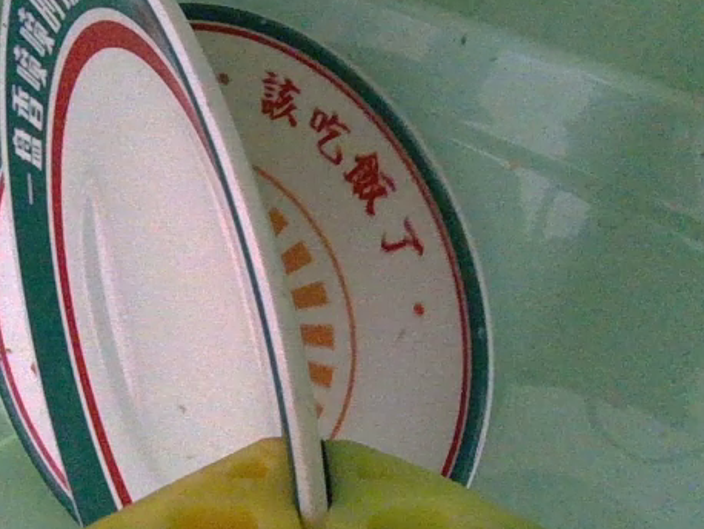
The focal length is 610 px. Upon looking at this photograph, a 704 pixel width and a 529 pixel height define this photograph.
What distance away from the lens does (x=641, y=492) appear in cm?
15.5

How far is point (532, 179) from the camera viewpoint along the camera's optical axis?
0.501 feet

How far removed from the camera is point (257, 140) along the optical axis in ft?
0.55

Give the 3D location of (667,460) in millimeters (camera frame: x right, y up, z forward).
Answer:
(75, -47, 151)

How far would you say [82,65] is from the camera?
0.472 ft

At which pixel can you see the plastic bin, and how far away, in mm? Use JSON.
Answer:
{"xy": [615, 153], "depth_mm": 146}

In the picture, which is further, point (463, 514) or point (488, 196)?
point (488, 196)

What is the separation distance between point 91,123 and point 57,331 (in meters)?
0.07

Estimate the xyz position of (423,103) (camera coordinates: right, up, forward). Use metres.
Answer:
(0.019, 0.042, 0.160)

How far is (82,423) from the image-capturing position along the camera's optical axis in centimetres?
19.3

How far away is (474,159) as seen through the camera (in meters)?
0.16

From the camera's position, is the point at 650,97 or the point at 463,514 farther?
the point at 650,97

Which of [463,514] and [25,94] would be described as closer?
[463,514]

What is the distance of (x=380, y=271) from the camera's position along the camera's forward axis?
0.16 meters

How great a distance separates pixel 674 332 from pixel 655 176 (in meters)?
0.04

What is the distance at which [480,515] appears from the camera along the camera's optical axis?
0.07 meters

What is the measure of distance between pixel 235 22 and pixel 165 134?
0.04 m
